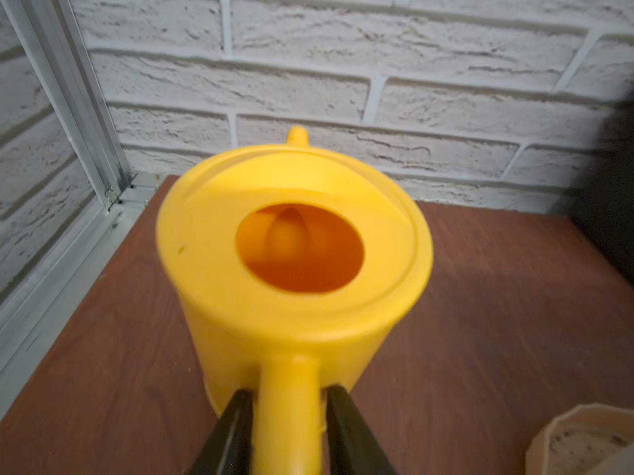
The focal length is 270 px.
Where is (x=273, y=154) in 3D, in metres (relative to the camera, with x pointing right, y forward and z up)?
(-0.019, 0.112, 0.032)

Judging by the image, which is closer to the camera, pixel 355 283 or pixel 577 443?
pixel 355 283

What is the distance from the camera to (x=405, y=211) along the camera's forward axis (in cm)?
10.6

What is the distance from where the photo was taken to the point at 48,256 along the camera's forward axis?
0.24 meters

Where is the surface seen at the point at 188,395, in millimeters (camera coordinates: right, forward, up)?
(-82, 161, -95)

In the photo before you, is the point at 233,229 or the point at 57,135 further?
the point at 57,135

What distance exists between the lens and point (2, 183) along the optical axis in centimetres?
20.2

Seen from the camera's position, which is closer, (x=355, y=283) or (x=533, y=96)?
(x=355, y=283)

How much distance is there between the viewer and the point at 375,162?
33.0 cm

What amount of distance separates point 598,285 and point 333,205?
0.34 m

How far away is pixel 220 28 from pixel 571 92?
34.4 centimetres

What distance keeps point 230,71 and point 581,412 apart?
35.9cm

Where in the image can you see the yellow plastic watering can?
(287, 324)

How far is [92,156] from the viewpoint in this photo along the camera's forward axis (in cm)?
27.7

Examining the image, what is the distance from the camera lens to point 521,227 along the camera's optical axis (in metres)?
0.34

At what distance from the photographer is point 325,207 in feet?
0.35

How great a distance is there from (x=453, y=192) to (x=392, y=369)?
251mm

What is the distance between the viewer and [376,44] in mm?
253
